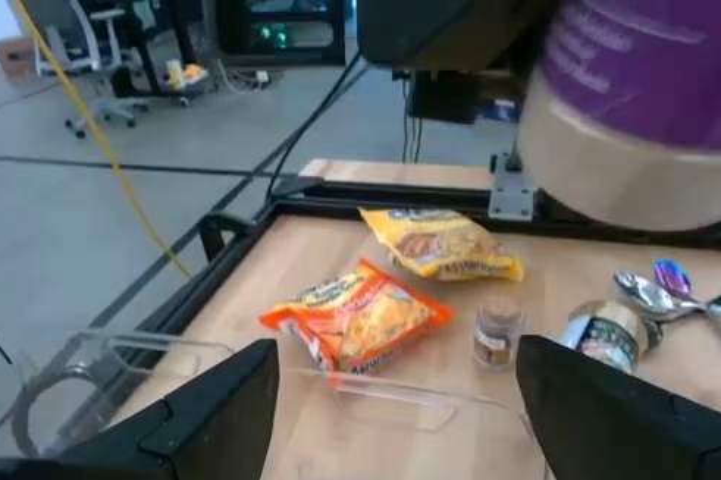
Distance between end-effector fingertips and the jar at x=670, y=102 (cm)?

7.0 centimeters

